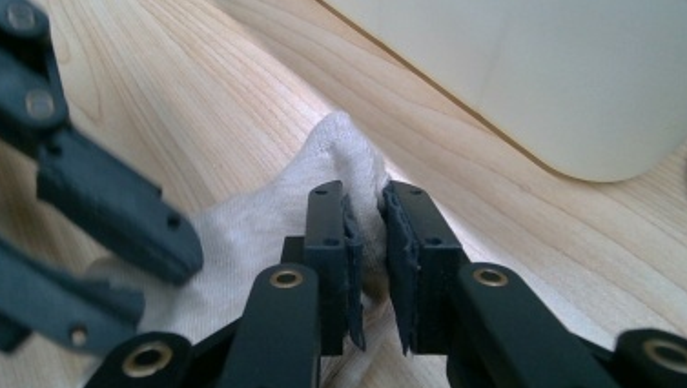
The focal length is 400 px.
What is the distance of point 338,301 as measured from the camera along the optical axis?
6.9 cm

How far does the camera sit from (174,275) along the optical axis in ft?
0.286

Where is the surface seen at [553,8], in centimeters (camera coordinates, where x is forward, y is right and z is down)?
(10.9, 5.8, -5.1)

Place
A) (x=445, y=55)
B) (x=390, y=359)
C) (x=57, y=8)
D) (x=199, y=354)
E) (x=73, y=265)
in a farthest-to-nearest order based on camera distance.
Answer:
(x=57, y=8)
(x=445, y=55)
(x=73, y=265)
(x=390, y=359)
(x=199, y=354)

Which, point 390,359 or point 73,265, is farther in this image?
point 73,265

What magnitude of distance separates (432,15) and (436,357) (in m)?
0.116

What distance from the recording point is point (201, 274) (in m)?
0.084

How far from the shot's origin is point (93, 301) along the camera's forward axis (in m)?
0.074

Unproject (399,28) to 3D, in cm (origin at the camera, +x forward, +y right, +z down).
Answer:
(16.4, 2.3, -6.9)

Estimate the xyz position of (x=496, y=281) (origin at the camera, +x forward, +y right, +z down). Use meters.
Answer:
(0.066, 0.025, 0.014)

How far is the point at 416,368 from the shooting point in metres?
0.109

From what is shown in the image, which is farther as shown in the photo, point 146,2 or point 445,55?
point 146,2

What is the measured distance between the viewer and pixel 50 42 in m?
0.088

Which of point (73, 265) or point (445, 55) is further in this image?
point (445, 55)

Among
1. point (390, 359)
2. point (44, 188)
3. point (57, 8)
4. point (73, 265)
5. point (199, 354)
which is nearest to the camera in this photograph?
point (199, 354)

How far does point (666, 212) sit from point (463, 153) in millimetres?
69

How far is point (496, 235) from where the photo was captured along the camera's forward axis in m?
0.133

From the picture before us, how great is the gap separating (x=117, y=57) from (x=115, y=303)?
15.3 cm

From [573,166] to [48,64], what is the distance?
15.5 cm

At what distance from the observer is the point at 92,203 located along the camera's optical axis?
0.266 ft

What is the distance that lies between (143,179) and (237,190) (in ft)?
0.179

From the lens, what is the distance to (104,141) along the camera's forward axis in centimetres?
15.7

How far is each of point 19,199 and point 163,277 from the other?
9.9 cm
